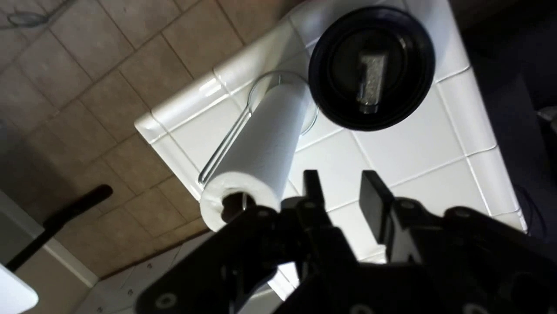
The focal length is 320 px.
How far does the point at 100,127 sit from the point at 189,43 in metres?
0.74

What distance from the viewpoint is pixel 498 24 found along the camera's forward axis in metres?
1.02

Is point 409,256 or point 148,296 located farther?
point 409,256

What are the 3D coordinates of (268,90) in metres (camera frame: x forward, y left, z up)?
(0.545, 0.022, 0.116)

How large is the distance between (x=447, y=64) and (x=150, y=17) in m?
1.35

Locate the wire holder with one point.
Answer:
(224, 148)

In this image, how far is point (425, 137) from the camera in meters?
0.56

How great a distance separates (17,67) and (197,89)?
5.454 feet

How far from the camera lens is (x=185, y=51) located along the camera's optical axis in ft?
4.85

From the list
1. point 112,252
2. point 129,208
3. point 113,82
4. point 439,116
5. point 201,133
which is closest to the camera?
point 439,116

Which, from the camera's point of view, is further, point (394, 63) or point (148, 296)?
point (394, 63)

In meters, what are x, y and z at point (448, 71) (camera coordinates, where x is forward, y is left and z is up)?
(0.497, -0.260, 0.135)

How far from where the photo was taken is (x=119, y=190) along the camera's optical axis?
196.4 centimetres

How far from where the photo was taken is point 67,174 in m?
1.96

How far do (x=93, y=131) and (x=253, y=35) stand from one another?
42.04 inches

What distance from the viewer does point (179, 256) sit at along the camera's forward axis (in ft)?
6.24

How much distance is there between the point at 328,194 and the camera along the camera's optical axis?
642 millimetres

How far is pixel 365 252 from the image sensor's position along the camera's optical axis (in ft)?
2.31
